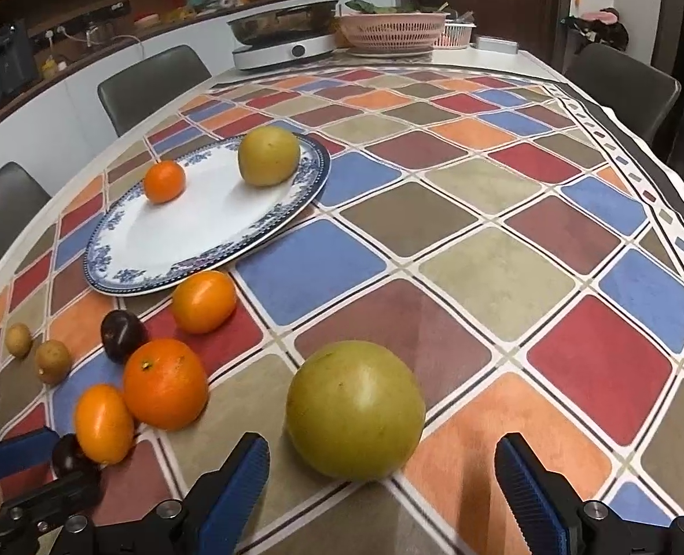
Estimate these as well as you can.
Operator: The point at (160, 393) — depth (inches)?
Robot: 4.9 in
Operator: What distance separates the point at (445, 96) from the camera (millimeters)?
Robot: 421 mm
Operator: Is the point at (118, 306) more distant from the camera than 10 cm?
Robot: yep
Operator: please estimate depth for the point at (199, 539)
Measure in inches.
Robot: 2.3 in
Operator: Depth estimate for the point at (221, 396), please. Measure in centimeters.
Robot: 15.1 cm
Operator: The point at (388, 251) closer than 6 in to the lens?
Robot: nope
